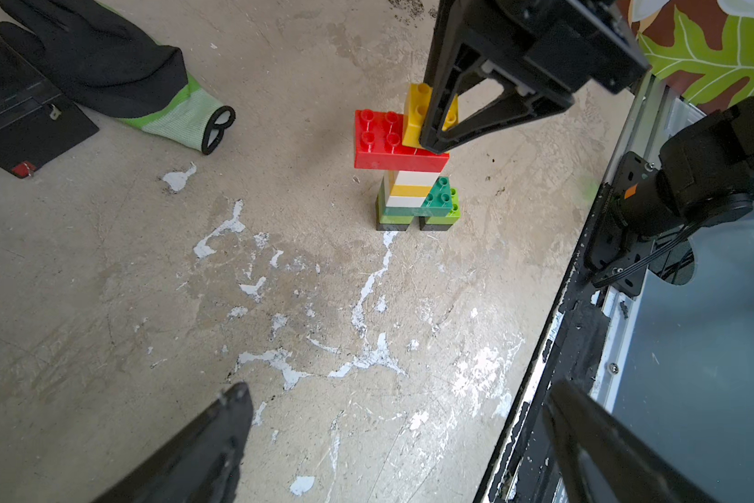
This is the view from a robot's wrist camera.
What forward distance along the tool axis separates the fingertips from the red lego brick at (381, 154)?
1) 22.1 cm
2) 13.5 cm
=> 2)
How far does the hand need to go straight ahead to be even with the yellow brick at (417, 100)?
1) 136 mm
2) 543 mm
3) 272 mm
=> 1)
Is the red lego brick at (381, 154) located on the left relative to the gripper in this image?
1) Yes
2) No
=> 1)
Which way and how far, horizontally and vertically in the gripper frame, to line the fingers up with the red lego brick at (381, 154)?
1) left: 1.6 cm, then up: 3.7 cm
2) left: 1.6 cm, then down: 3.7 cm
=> 1)
